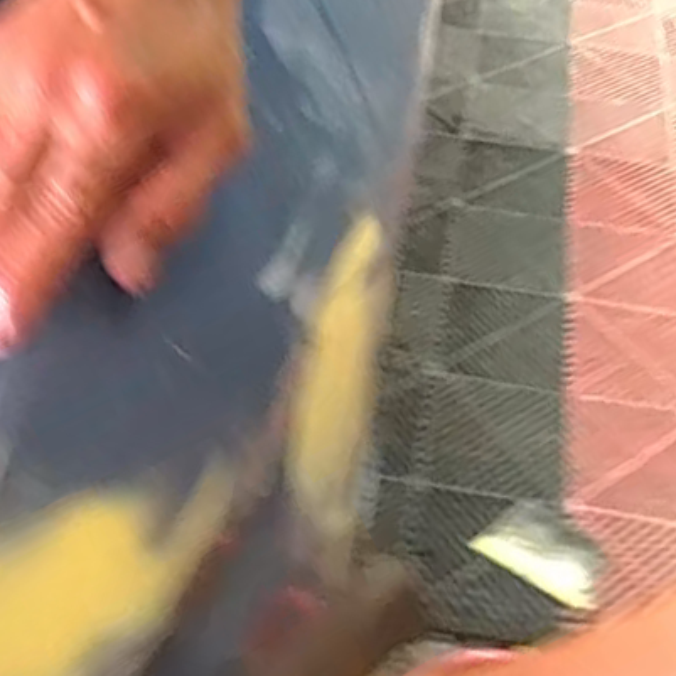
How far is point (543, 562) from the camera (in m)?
1.19
